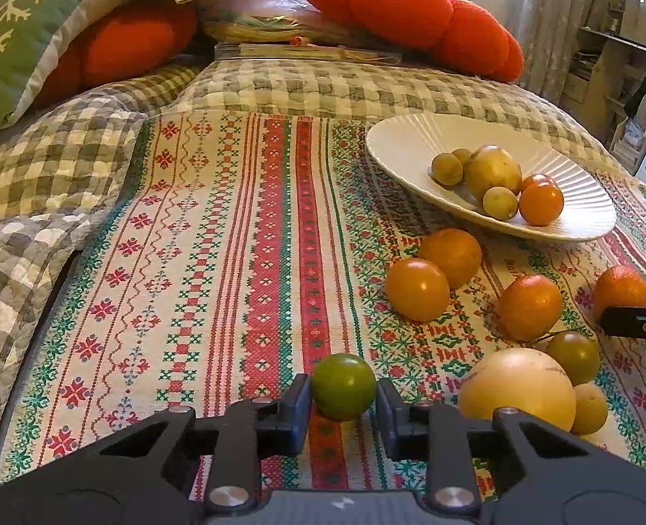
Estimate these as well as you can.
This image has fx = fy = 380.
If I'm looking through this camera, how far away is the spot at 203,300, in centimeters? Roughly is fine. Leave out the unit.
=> 21
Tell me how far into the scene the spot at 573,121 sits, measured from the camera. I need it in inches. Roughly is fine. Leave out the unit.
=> 16
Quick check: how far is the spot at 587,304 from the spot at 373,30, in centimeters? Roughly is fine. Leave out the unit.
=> 42
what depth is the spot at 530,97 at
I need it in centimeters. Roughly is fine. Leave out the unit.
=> 44
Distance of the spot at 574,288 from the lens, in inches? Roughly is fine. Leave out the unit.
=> 9
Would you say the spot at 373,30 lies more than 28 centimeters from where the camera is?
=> yes
